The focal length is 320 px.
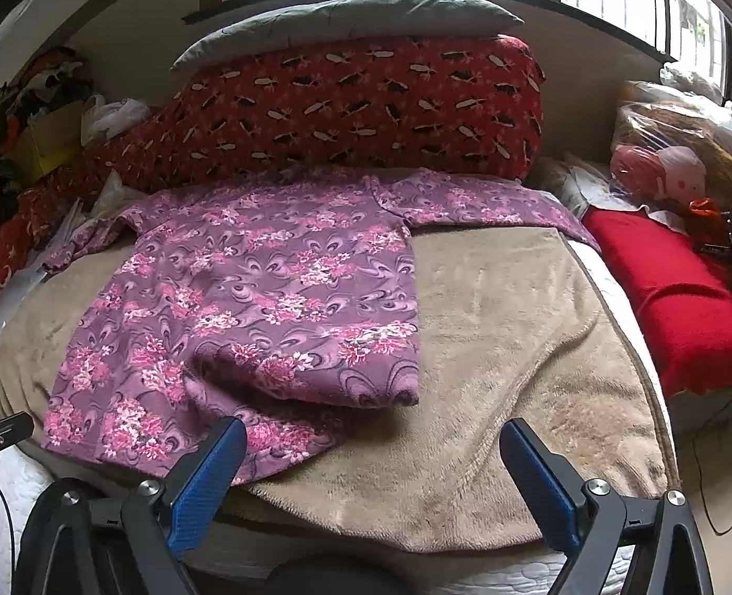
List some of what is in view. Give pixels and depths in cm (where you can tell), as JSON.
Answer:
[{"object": "blanket", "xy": [520, 336], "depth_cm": 27.1}, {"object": "red cloth", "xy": [676, 294]}]

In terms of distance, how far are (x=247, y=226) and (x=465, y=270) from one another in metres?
0.294

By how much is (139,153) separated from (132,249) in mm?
407

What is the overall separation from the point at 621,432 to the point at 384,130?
0.620 meters

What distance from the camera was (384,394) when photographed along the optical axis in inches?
8.16

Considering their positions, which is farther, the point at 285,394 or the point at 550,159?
the point at 550,159

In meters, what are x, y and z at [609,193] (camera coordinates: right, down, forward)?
(0.573, -0.264, 0.573)

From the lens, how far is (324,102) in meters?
0.552

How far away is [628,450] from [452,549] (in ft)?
0.549

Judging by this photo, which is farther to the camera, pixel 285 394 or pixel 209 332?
pixel 209 332

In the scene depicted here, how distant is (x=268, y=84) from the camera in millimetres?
529

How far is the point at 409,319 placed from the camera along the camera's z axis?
0.878 ft

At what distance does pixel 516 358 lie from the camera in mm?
255

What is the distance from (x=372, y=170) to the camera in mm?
546

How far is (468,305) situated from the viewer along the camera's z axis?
30.7 centimetres

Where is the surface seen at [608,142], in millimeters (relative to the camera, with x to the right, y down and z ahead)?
(733, -499, 690)

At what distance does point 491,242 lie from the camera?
1.249 ft

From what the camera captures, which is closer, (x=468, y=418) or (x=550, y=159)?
(x=468, y=418)
